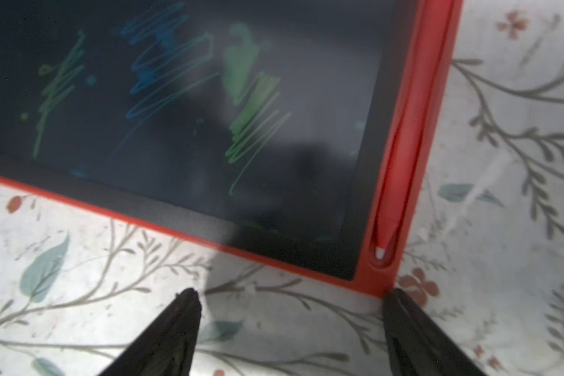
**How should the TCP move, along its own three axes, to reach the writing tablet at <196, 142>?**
Left by 4.0 cm, then up by 4.9 cm, then forward by 2.9 cm.

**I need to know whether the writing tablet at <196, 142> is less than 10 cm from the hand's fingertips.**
Yes.

